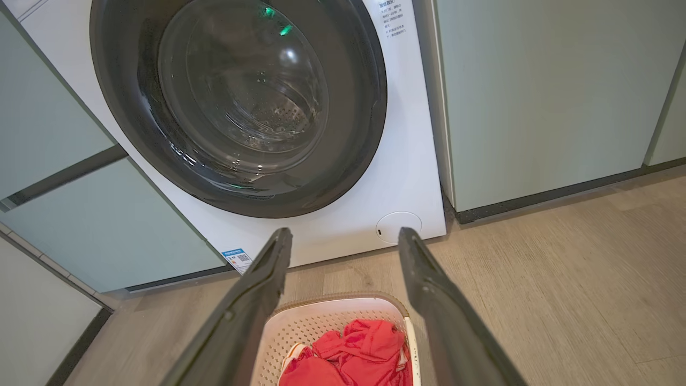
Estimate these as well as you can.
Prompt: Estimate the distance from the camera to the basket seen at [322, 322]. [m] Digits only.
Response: 0.534

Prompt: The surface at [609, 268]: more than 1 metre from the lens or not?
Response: no

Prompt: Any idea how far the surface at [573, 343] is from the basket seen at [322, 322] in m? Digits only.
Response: 0.448

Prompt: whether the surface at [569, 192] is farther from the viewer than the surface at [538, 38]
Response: yes

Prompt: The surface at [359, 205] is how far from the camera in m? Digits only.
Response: 0.615

